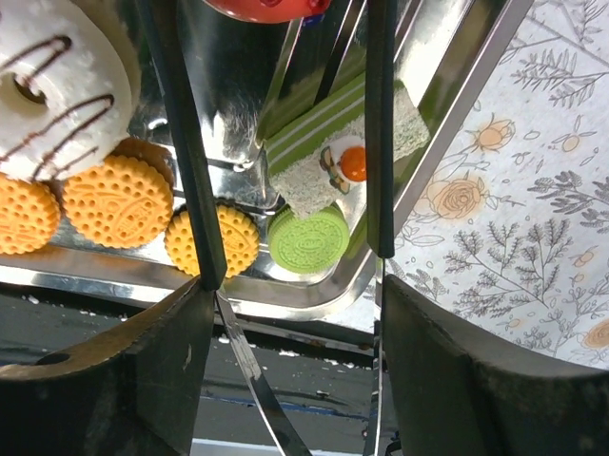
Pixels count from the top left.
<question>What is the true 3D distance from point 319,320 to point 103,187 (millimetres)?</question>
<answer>160</answer>
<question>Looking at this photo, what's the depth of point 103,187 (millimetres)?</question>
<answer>180</answer>
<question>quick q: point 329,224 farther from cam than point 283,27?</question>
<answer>Yes.</answer>
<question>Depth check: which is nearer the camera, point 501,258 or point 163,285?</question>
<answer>point 163,285</answer>
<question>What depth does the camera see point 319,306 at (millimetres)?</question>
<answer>251</answer>
